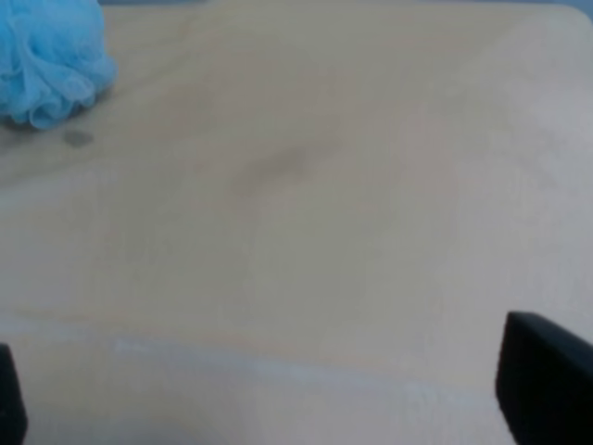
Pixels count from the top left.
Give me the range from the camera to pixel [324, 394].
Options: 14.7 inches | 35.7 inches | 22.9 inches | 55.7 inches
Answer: 14.7 inches
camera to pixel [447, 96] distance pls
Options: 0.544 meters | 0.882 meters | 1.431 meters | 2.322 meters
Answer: 0.544 meters
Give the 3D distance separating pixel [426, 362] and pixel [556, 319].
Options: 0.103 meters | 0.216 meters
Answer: 0.103 meters
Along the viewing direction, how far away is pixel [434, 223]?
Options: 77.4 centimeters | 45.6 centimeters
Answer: 45.6 centimeters
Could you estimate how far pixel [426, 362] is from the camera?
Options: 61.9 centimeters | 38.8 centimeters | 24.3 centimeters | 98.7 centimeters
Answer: 38.8 centimeters
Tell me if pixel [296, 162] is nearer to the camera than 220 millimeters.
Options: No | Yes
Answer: No
